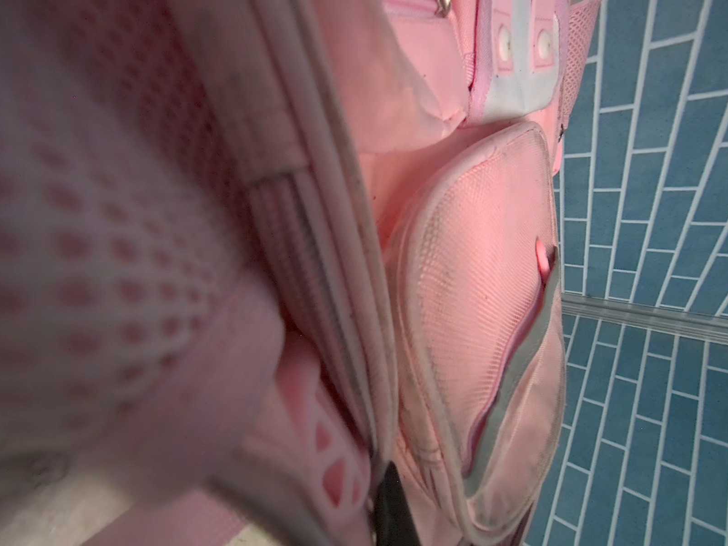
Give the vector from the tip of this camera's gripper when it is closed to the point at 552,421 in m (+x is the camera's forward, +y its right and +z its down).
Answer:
(0.086, 0.113, 0.024)

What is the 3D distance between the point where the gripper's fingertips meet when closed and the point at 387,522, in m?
0.027

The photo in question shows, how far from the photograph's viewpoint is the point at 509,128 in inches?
6.21

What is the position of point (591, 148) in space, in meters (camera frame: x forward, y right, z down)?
(0.466, 0.335, -0.170)

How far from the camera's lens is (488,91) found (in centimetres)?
14.5

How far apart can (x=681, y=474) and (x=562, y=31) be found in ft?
2.202

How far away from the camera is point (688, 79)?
0.364 m

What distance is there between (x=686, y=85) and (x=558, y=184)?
17.8cm

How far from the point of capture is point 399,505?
7.0cm

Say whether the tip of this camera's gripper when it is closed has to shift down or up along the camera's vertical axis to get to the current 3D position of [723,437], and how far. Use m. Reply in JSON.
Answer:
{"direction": "down", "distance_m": 0.196}

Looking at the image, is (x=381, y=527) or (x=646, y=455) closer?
(x=381, y=527)

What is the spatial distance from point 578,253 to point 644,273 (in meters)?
0.111

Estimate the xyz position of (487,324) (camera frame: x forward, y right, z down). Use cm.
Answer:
(13.5, 5.5, 2.2)

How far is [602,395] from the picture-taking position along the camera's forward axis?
596 mm

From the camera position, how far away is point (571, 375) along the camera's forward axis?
0.640m

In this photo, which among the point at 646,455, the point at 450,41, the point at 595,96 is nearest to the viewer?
the point at 450,41

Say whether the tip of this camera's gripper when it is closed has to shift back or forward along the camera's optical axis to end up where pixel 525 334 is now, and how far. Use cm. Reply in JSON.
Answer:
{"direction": "forward", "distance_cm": 7.1}

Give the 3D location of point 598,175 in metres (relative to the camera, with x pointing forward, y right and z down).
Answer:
(0.488, 0.364, -0.140)

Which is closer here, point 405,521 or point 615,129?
point 405,521

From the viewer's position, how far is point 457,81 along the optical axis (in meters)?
0.124

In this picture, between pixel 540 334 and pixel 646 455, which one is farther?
pixel 646 455

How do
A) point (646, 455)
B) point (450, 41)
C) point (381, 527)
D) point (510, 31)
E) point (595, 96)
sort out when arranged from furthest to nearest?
point (646, 455) → point (595, 96) → point (510, 31) → point (450, 41) → point (381, 527)

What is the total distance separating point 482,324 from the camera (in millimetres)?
132

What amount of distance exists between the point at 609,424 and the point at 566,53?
635mm

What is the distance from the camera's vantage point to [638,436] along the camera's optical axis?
536 millimetres

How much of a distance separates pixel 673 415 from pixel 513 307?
64.9cm

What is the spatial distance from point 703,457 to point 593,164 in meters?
0.486
